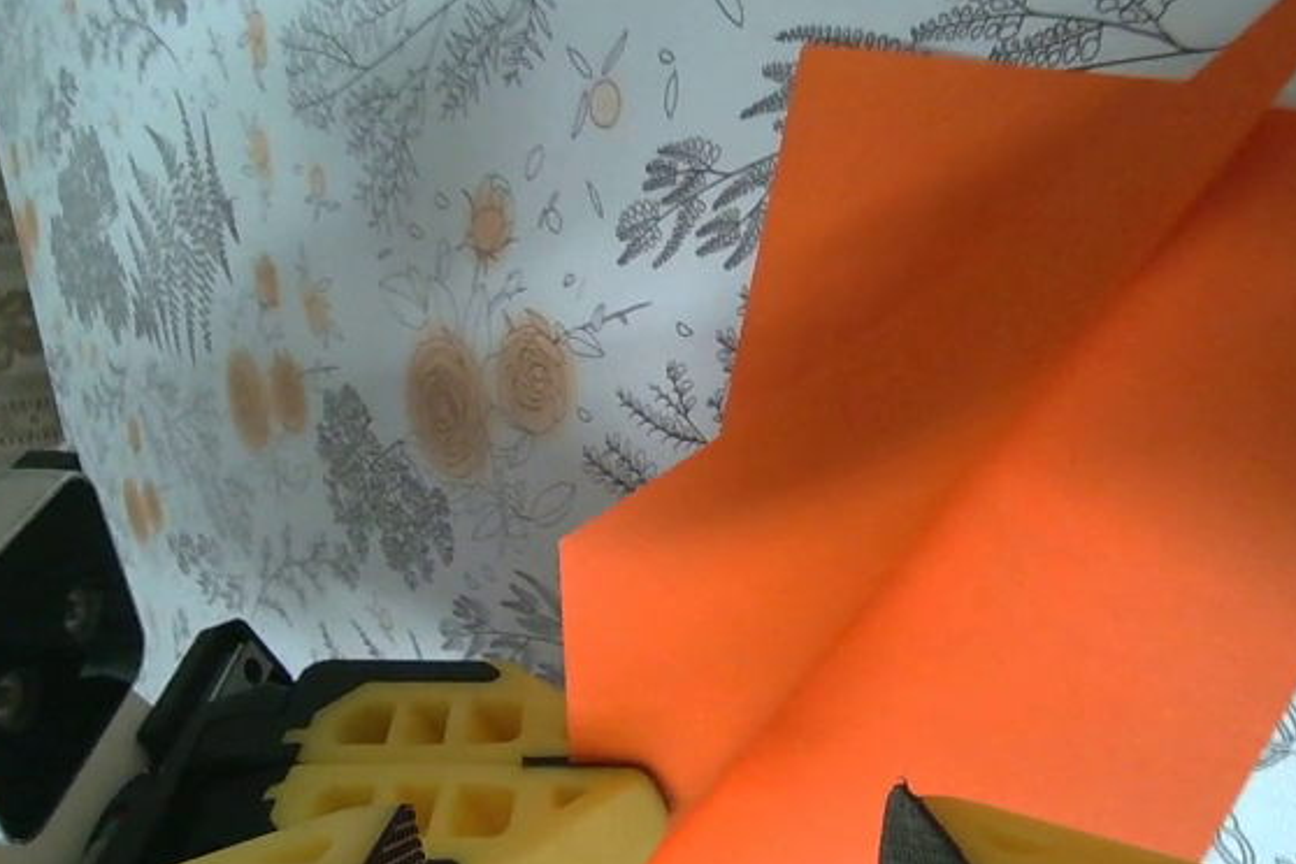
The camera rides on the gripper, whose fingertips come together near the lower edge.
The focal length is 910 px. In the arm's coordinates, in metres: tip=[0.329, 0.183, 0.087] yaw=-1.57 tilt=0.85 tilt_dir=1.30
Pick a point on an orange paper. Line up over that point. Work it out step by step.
Orange paper: at (1018, 542)
Spot straight below the gripper: (986, 650)
Gap right in the picture ≈ 0.004 m
Gap up in the picture ≈ 0.018 m
Picture right, in the arm's axes = (cos(yaw), sin(yaw)) = (cos(-1.57), sin(-1.57)) = (0.001, -1.000)
Picture up, in the arm's axes = (-sin(yaw), cos(yaw)) = (1.000, 0.001)
Move = gap right · picture right + gap up · picture up = 0.004 · (0.001, -1.000) + 0.018 · (1.000, 0.001) = (0.018, -0.004) m
Goal = tip + move = (0.329, 0.183) + (0.018, -0.004) = (0.347, 0.179) m
Length of the move = √(0.018² + (-0.004)²) = 0.018 m
Already lined up (within 0.02 m)? 0.018 < 0.02, so yes
